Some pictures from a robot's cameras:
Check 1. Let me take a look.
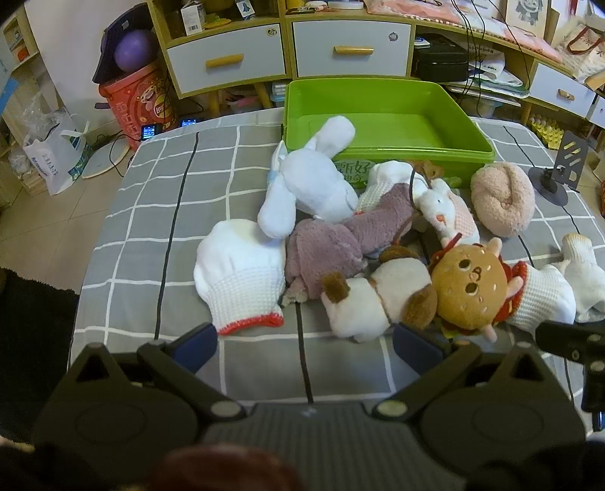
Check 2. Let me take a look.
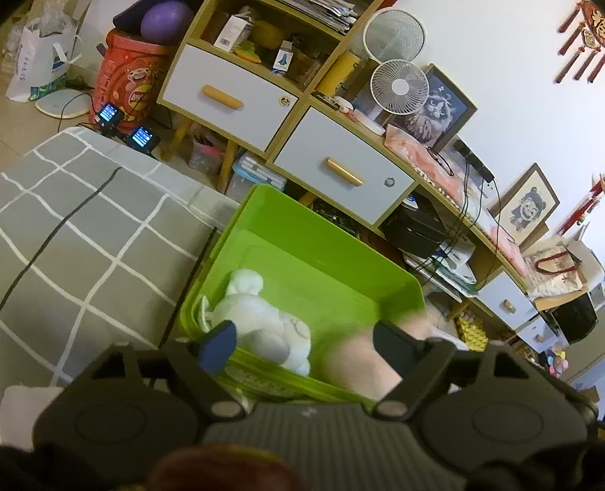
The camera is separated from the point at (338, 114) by 0.702m.
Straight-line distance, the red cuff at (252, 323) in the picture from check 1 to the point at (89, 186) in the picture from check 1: 1.225m.
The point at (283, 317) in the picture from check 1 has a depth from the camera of 0.248m.
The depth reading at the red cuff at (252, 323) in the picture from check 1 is 0.209m.
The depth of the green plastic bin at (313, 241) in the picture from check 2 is 0.349m.
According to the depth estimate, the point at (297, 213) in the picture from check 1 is 0.276m from the camera.
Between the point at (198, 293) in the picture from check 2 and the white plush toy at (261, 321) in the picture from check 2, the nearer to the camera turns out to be the point at (198, 293) in the picture from check 2.
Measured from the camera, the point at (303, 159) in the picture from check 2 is 0.764m away.
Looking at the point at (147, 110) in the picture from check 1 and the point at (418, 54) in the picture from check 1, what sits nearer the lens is the point at (418, 54) in the picture from check 1.
